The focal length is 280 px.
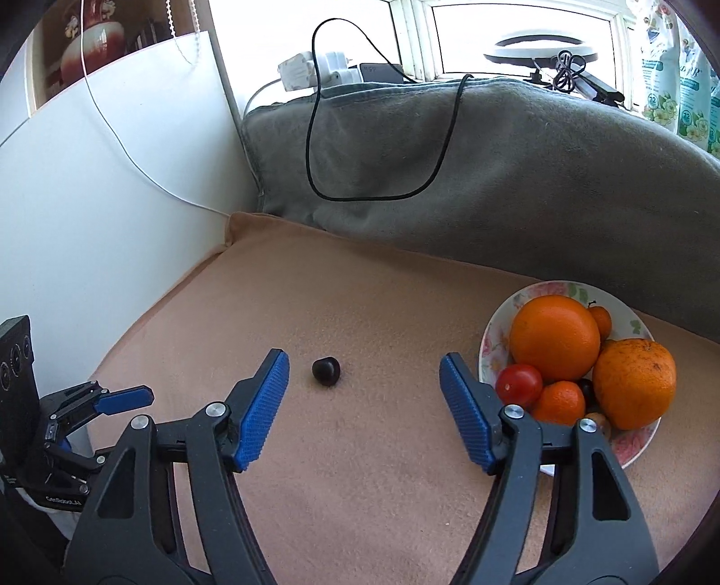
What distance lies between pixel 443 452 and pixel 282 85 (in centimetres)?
50.9

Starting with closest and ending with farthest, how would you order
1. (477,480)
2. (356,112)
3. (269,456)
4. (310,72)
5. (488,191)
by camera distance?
1. (477,480)
2. (269,456)
3. (488,191)
4. (356,112)
5. (310,72)

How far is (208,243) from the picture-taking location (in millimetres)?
410

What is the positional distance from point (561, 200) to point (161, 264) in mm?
501

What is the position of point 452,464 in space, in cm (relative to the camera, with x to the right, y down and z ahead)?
(6.2, 12.3, 15.3)

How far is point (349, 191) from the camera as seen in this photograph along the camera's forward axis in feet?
1.016

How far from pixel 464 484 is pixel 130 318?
468mm

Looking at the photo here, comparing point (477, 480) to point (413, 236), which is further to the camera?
point (413, 236)

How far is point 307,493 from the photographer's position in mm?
152

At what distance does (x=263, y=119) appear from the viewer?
33.1 cm

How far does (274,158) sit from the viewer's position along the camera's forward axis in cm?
36.5

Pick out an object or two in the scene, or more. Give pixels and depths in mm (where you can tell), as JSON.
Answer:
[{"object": "red tomato", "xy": [518, 384], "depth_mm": 144}, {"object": "grey blanket roll", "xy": [495, 171], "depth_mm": 191}, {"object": "white wall", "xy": [112, 180]}, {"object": "looping black cable", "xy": [307, 152]}, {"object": "floral plate", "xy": [489, 342], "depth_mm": 190}]

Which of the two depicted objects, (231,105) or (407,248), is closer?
(407,248)

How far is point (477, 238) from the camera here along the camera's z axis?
240mm

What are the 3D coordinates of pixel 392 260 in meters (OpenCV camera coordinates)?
(0.036, -0.027, 0.321)

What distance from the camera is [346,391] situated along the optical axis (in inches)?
8.45

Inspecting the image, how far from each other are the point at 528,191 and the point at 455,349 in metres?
0.145

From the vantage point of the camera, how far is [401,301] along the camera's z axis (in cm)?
27.4
